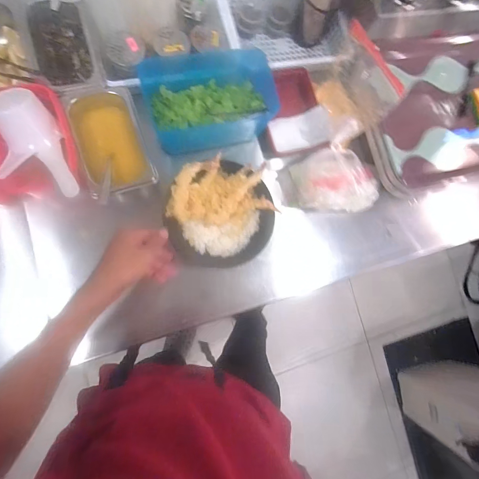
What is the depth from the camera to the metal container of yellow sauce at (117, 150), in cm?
51.4
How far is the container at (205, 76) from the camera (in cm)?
54.0
